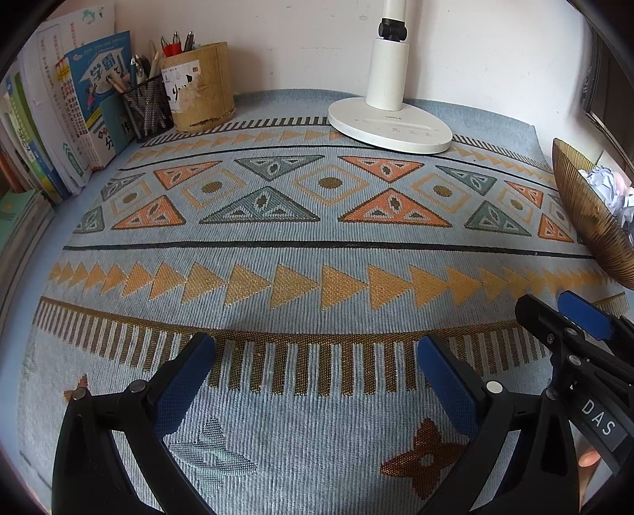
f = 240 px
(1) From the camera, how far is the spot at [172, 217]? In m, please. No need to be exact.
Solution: Approximately 0.17 meters
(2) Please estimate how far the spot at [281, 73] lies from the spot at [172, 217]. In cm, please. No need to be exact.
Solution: Approximately 28 centimeters
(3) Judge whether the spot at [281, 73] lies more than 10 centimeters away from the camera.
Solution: Yes
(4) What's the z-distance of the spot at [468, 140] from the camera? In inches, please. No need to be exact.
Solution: Approximately 10 inches
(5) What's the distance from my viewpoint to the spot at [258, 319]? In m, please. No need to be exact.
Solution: Approximately 0.12 meters
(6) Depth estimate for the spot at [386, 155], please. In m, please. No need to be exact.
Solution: Approximately 0.21 meters
